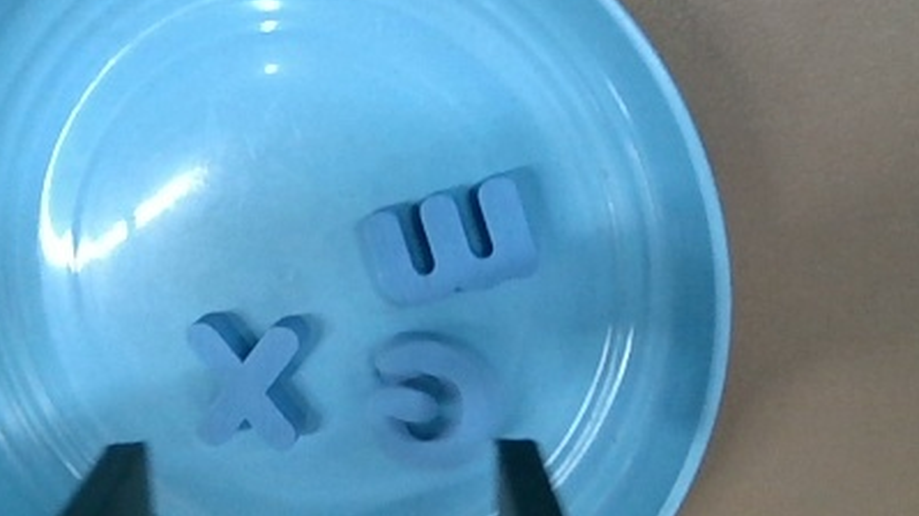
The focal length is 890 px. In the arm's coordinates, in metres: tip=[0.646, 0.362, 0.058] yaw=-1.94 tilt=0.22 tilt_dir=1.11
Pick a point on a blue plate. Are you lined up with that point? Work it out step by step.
Blue plate: pixel (291, 176)
Going straight down, the gripper lands at: (382, 376)
Gap right in the image ≈ -0.023 m
Gap up in the image ≈ 0.048 m
Image right, in the arm's axes = (cos(yaw), sin(yaw)) = (cos(-1.94), sin(-1.94)) = (-0.361, -0.933)
Image up, in the arm's axes = (-sin(yaw), cos(yaw)) = (0.933, -0.361)
Move = gap right × image right + gap up × image up = -0.023 × (-0.361, -0.933) + 0.048 × (0.933, -0.361) = (0.053, 0.004) m
Target = tip + move = (0.646, 0.362) + (0.053, 0.004) = (0.699, 0.366) m
Distance to move = √(0.053² + 0.004²) = 0.053 m
Lined up (within 0.02 m)? 0.053 ≥ 0.02, so no
